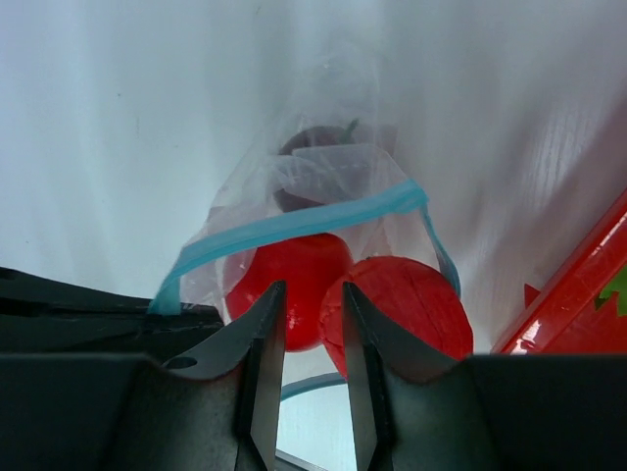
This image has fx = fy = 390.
- What's the distance to the spot at pixel <310, 439> from the camera position?
(1) 77 cm
(2) 36 cm
- 2
- the depth at the spot at pixel <126, 28>?
(1) 14 cm
(2) 31 cm
- 2
- I need to know which is nearer the camera, the spot at pixel <37, 202> or the spot at pixel <382, 247>.
(1) the spot at pixel <382, 247>
(2) the spot at pixel <37, 202>
- 1
- Which is the closer of the two, the spot at pixel <321, 49> or the spot at pixel <536, 347>?
(1) the spot at pixel <536, 347>
(2) the spot at pixel <321, 49>
- 1
- Guess how far the spot at pixel <267, 382> is from the lens.
(1) 9 cm
(2) 6 cm
- 1
- Measure the straight-line distance from the spot at pixel <126, 28> to the spot at pixel <267, 382>.
(1) 34 cm
(2) 22 cm
(3) 51 cm
- 1
